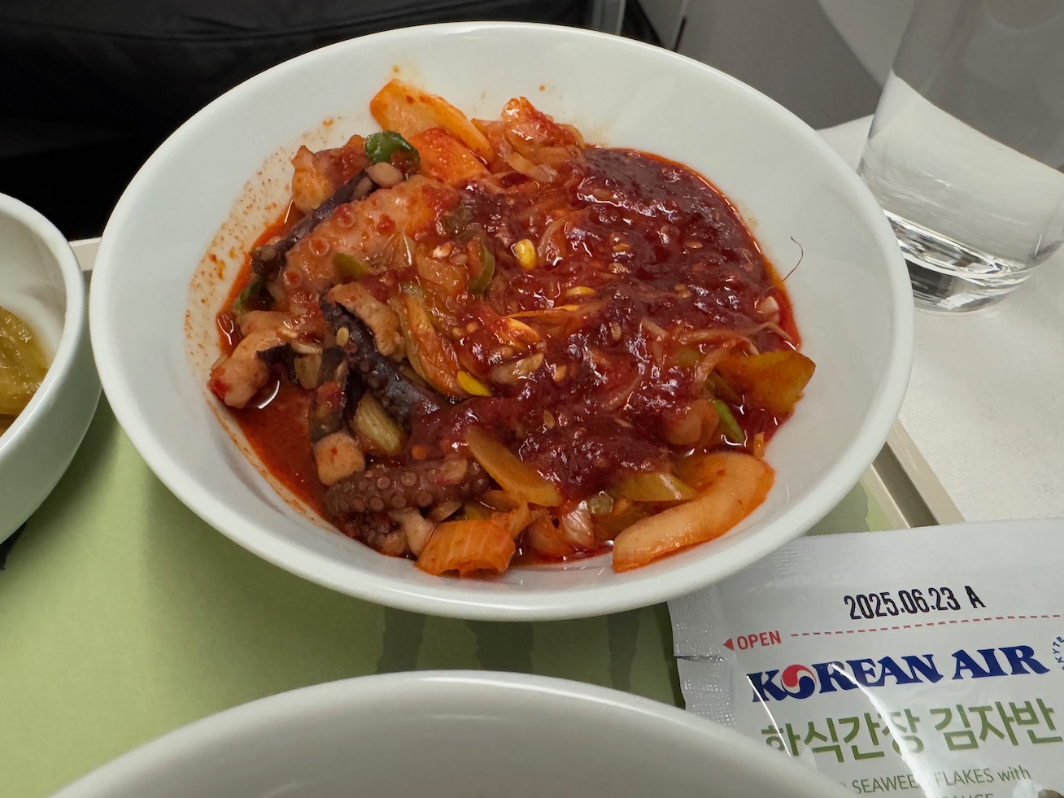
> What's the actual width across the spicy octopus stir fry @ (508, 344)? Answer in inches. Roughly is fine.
About 5 inches, judging by the image.
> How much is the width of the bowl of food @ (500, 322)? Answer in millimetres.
roughly 174 millimetres
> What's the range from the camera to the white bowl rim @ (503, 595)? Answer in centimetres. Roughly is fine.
I'd say 17 centimetres.
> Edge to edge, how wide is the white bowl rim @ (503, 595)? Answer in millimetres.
I'd estimate 135 millimetres.
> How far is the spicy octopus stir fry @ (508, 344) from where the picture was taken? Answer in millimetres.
Its depth is about 217 millimetres.
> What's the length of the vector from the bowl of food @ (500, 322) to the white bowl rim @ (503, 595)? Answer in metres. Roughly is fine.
It comes to 0.07 metres.
